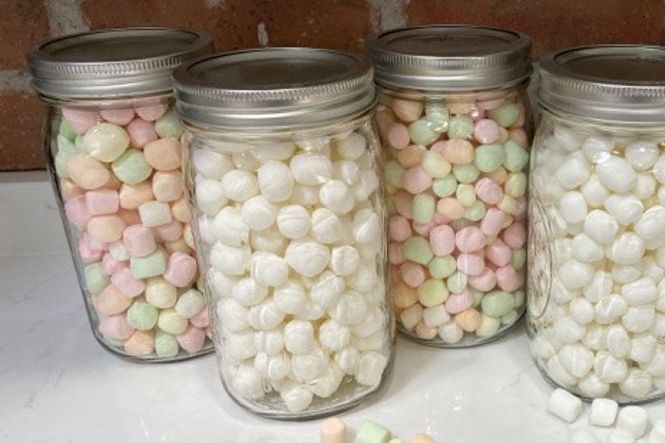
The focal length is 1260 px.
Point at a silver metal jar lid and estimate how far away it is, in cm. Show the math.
Position in the image: (274, 88)
Edges: (175, 93), (371, 83)
Size in pixels = √((371 − 175)² + (93 − 83)²) = 196 px
True size ≈ 8.7 cm
Depth = focal length × true size ÷ size in pixels = 1260 × 8.7 ÷ 196 = 55.9 cm
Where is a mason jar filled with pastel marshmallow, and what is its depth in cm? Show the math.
Position in the image: (290, 225)
Edges: (267, 50), (313, 415)
Size in pixels = √((313 − 267)² + (415 − 50)²) = 368 px
True size ≈ 16.9 cm
Depth = focal length × true size ÷ size in pixels = 1260 × 16.9 ÷ 368 = 57.9 cm
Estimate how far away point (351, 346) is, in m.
0.611
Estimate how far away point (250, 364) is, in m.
0.607
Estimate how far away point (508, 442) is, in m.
0.598
